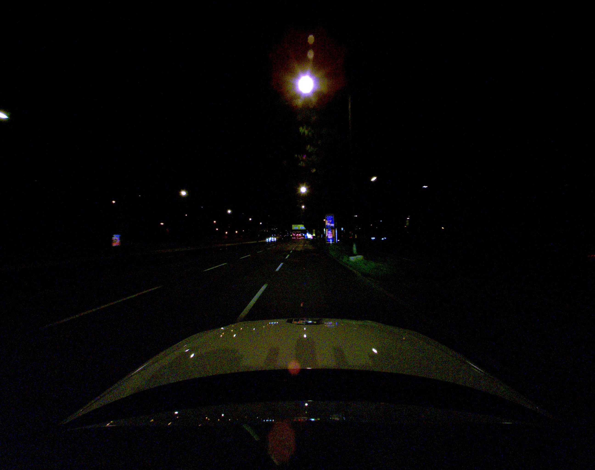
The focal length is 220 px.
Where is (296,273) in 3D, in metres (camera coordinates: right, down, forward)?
(-0.23, 1.60, 8.99)

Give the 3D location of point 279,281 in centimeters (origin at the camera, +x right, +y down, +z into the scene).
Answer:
(-74, 156, 742)

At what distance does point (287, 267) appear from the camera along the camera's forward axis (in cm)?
1076

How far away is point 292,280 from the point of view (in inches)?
297

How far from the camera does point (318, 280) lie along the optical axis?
759cm

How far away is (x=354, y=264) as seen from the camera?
33.9 feet

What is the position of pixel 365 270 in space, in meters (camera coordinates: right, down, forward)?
(2.55, 1.45, 8.90)

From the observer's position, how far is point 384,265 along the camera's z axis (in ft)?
28.8

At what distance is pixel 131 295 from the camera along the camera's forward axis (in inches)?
221

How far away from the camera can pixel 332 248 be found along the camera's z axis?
20269 millimetres

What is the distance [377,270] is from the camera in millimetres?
8361

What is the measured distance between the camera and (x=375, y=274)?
8.20 meters

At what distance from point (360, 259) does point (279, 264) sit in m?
4.49

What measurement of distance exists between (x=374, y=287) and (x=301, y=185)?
41.3 ft

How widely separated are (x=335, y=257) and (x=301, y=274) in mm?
6696

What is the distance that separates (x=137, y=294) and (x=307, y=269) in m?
6.19
